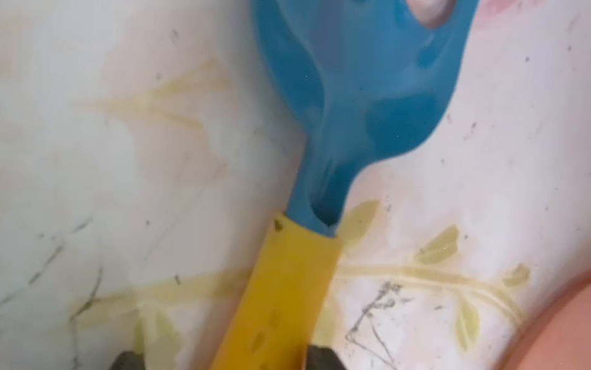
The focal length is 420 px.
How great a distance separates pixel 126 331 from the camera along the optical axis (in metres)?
0.097

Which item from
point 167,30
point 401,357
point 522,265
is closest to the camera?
point 167,30

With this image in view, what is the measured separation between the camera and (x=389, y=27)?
0.103 m

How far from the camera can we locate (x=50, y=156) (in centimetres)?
7.5

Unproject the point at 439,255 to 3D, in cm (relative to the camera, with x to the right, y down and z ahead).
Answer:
(4.7, 2.1, 15.9)

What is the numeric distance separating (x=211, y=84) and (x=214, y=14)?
1.4 centimetres

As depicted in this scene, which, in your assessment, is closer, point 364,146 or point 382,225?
point 364,146

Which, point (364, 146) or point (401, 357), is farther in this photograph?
point (401, 357)

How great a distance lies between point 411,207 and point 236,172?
2.58 inches

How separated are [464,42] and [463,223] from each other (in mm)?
62

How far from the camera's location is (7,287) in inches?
3.06

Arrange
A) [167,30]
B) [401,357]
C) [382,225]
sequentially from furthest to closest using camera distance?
[401,357]
[382,225]
[167,30]

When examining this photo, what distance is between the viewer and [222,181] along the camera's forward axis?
99mm

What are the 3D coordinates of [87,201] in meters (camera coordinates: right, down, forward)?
(-0.043, 0.003, 0.082)

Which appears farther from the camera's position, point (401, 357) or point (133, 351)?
point (401, 357)

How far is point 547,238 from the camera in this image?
199mm

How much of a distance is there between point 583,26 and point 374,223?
0.107 meters

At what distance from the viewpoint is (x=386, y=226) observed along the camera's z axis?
138 mm

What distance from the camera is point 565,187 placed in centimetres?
19.5

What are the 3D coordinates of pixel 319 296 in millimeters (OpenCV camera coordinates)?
(5, 24, 104)

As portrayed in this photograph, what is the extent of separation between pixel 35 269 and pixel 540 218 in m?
0.186

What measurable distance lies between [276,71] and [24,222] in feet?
0.195

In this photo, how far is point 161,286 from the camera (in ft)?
0.322
